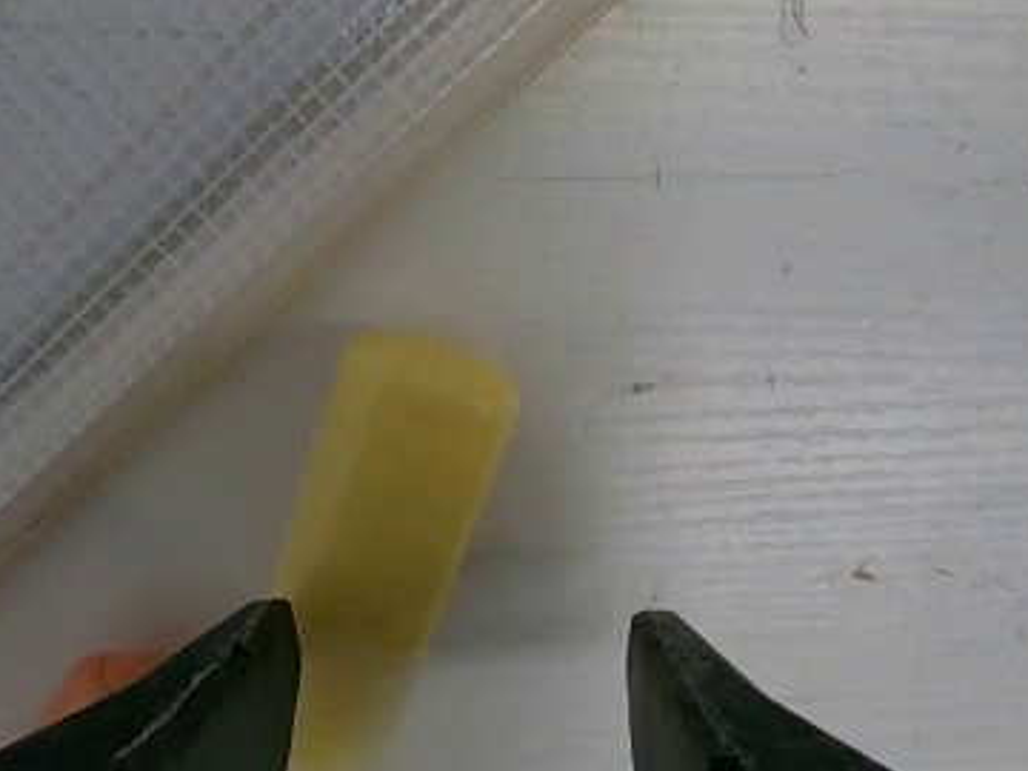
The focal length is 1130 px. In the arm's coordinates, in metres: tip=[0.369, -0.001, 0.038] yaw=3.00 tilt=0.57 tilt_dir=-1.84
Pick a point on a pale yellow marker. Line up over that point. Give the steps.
Pale yellow marker: at (415, 432)
Going straight down, the gripper lands at: (454, 598)
Gap right in the picture: about -0.005 m
Gap up in the picture: about 0.026 m
Picture right, in the arm's axes = (cos(yaw), sin(yaw)) = (cos(3.00), sin(3.00)) = (-0.990, 0.141)
Picture up, in the arm's axes = (-sin(yaw), cos(yaw)) = (-0.141, -0.990)
Move = gap right * picture right + gap up * picture up = -0.005 * (-0.990, 0.141) + 0.026 * (-0.141, -0.990) = (0.001, -0.026) m
Target = tip + move = (0.369, -0.001) + (0.001, -0.026) = (0.370, -0.027) m
Length of the move = sqrt(0.001^2 + (-0.026)^2) = 0.026 m
Lined up before moving (within 0.02 m)? 0.026 >= 0.02, so no
